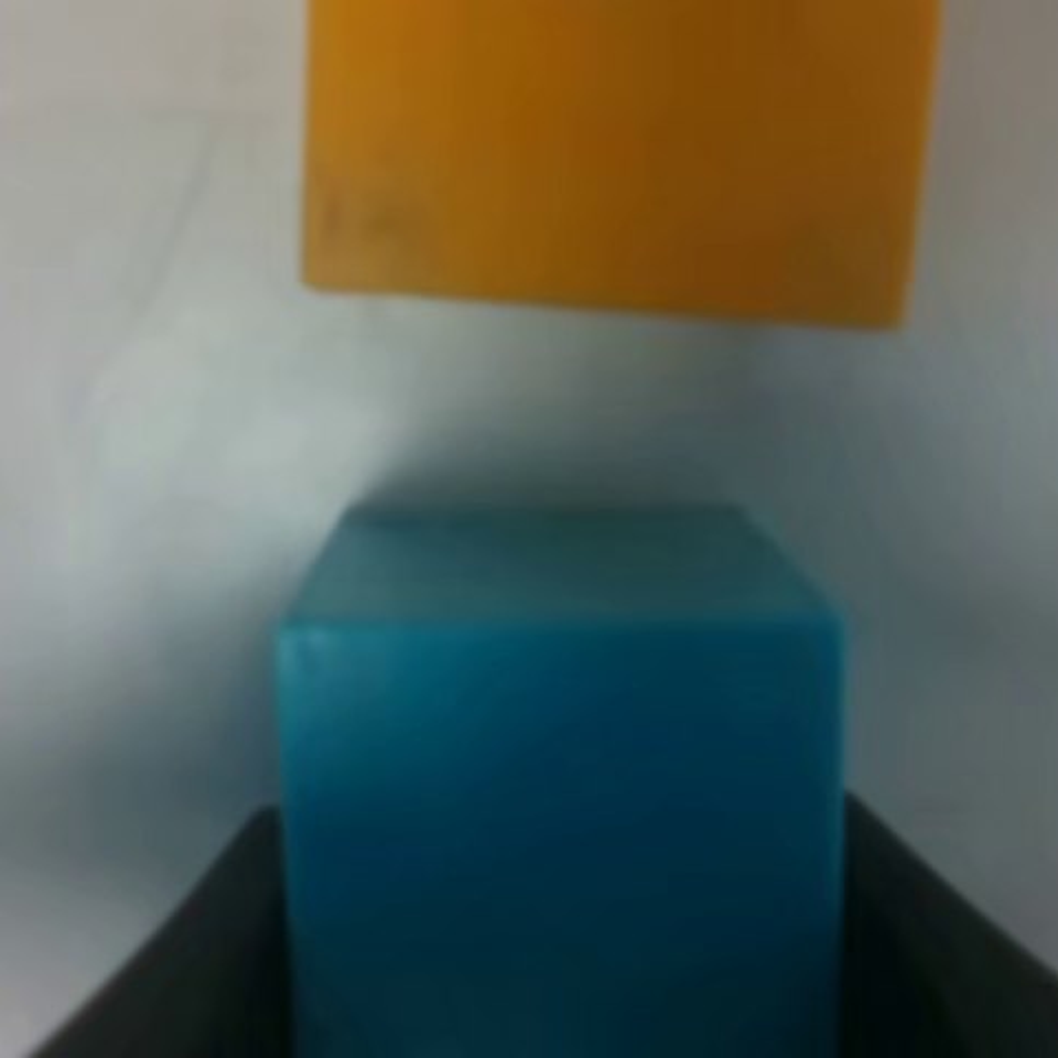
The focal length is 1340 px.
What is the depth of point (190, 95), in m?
0.117
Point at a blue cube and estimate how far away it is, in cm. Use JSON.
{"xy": [558, 752], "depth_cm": 9.4}
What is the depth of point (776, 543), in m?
0.114
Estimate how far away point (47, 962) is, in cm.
9.3
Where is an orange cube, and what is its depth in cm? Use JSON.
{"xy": [622, 155], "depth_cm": 9.7}
